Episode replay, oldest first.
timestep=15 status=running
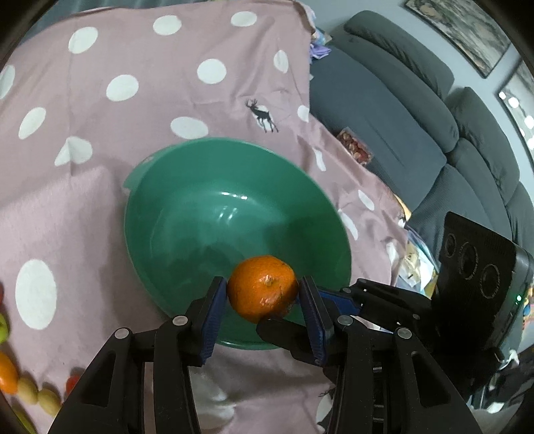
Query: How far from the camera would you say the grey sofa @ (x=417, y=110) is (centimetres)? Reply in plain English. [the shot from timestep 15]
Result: About 53.8 cm.
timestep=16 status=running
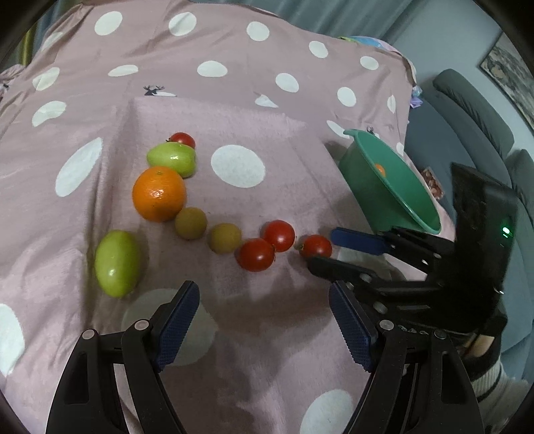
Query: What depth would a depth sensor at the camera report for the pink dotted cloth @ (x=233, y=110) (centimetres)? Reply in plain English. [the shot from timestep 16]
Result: 25.3 cm from the camera.
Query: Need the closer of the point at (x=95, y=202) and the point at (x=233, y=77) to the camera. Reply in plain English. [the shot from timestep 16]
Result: The point at (x=95, y=202) is nearer.
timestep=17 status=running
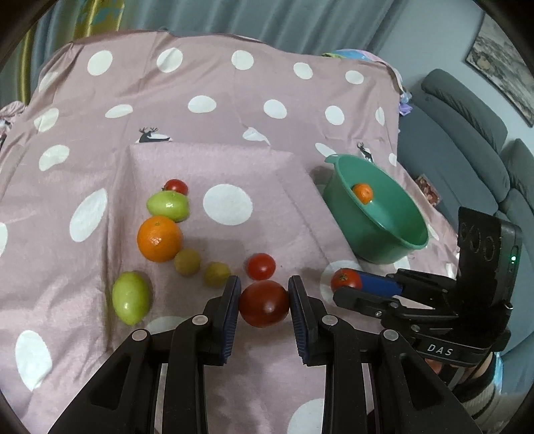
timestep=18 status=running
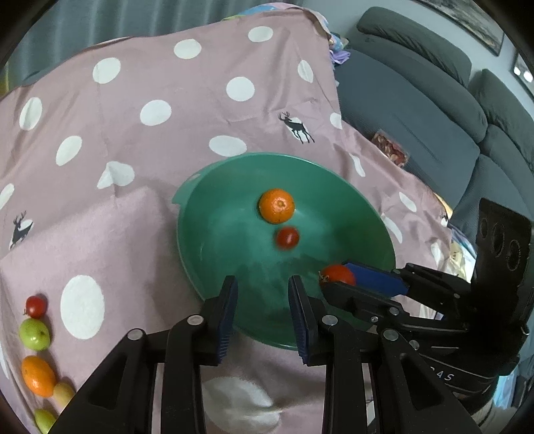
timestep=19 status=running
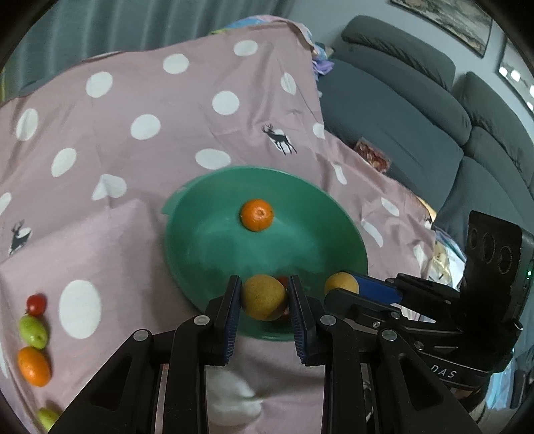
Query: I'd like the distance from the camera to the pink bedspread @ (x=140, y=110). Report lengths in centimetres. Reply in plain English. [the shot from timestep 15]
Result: Depth: 27.2 cm.
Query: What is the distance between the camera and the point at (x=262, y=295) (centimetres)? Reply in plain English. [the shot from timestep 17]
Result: I'd estimate 10.6 cm.
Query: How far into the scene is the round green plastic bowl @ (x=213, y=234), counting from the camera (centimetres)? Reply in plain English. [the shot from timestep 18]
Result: It's about 22.4 cm away.
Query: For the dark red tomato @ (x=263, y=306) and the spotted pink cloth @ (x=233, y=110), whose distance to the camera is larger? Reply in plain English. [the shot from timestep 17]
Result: The more distant is the spotted pink cloth.
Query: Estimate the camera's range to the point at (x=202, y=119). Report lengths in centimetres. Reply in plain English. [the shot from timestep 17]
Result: 38.6 cm from the camera.
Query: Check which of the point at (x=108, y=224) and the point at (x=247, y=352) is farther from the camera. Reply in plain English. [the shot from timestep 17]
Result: The point at (x=108, y=224) is farther.
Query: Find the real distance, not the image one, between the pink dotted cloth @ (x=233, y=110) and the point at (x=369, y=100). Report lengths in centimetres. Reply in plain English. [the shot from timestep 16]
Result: Best guess: 51.5 cm.
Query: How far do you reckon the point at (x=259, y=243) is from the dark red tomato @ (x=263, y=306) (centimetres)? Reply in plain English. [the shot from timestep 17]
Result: Estimated: 14.7 cm.
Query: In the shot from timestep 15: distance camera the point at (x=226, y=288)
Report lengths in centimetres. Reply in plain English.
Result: Looks like 11.4 cm.
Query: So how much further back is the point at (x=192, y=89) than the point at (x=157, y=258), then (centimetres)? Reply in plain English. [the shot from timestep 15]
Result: Close to 16.9 cm.
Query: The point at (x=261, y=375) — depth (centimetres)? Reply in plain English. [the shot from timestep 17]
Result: Its depth is about 13.5 cm.
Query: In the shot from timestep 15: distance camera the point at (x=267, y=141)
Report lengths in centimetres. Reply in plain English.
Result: About 40.9 cm from the camera.
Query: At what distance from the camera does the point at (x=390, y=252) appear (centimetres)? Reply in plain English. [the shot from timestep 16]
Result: 16.1 cm or so.
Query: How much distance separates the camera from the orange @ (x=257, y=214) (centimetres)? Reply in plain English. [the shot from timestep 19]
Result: Depth: 26.5 cm.
